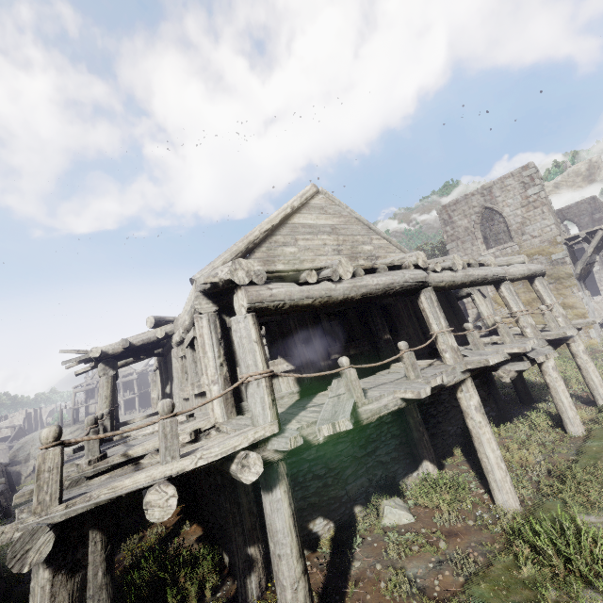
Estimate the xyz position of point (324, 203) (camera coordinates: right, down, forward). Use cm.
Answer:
(75, -317, 980)

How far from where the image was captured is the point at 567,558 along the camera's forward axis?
13.8 ft

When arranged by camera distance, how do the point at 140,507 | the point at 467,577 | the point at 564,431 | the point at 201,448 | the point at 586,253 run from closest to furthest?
the point at 201,448, the point at 467,577, the point at 564,431, the point at 140,507, the point at 586,253

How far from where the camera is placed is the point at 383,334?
842cm

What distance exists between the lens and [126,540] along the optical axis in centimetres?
805

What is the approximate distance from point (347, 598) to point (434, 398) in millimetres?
5918

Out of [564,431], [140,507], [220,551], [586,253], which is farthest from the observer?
[586,253]

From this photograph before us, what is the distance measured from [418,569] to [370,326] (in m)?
5.19

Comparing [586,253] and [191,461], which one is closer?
[191,461]

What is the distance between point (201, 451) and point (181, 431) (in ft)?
6.75

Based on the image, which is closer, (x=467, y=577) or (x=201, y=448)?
(x=201, y=448)

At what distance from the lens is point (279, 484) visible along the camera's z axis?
12.9 feet

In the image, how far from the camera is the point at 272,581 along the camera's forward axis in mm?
5402

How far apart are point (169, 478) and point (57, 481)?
1.06 metres

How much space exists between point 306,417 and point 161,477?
7.11 ft

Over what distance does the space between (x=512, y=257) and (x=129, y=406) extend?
4755 centimetres

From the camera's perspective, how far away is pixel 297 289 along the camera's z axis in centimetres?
530

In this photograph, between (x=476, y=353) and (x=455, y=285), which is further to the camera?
(x=455, y=285)

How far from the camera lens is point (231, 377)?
6.21m

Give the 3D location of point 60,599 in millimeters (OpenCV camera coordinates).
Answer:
(-2199, 2724, 2754)

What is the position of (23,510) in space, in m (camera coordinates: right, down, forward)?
(-3.51, 2.63, 3.80)

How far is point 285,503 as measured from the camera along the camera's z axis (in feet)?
12.7

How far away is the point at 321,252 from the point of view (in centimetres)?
921
